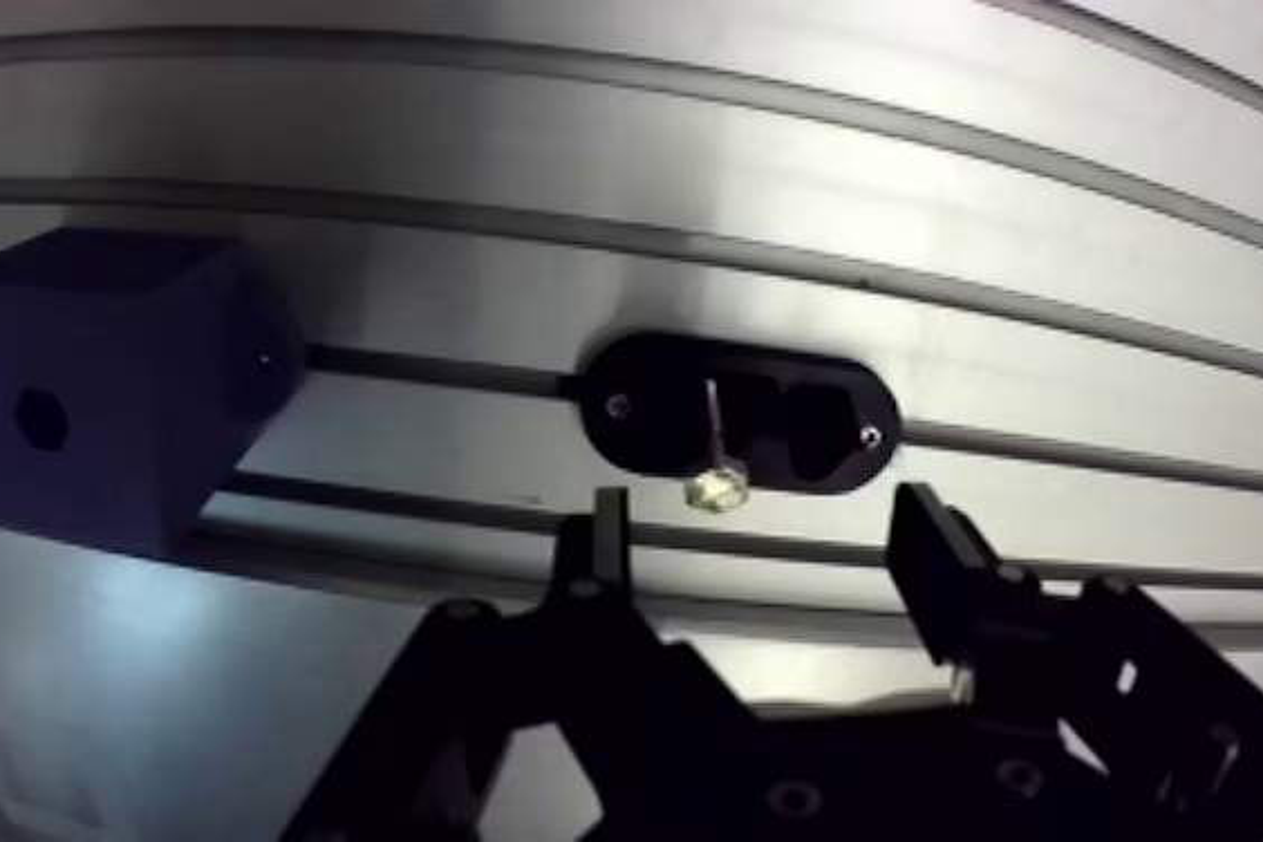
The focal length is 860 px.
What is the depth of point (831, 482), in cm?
27.3
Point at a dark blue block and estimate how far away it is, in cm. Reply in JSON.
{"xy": [90, 404], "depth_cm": 19.6}
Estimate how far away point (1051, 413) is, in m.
0.278
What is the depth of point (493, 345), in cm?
26.5
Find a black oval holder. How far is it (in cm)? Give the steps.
Location: (740, 419)
Edge pixels: (572, 394), (901, 435)
Span in the image = sqrt((901 - 572)^2 + (435 - 394)^2) = 332 px
True span: about 10.7 cm
Distance from the camera = focal length * true span / span in the image = 860 * 10.7 / 332 = 27.7 cm
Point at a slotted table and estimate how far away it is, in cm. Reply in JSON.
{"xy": [563, 137], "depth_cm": 24.0}
